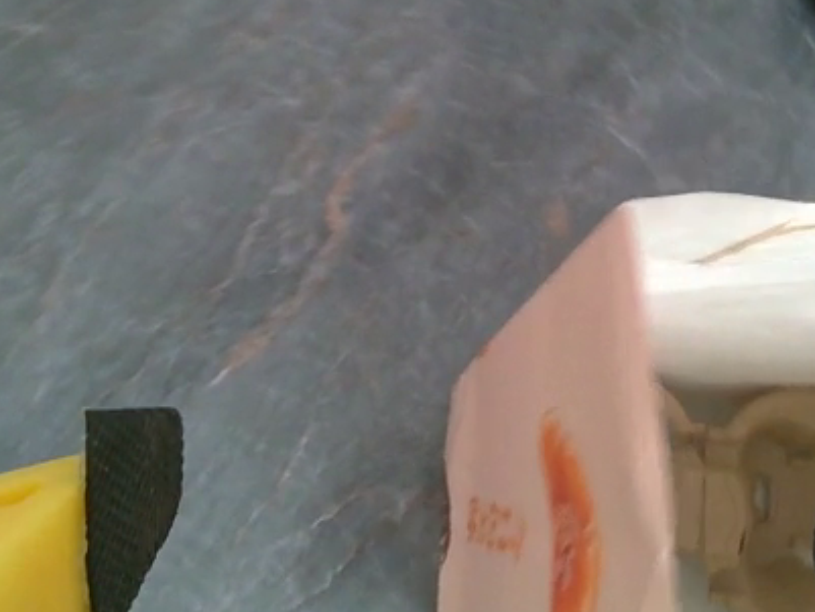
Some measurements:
1. For a grab at the centre of this view, which way would the grab be too far relative to the cardboard cup carrier, left or right?
[a] left
[b] right
[a]
2. From the camera's view, if the gripper moved a little rightward, would the space between it and the cardboard cup carrier get smaller or larger?
[a] larger
[b] smaller
[b]
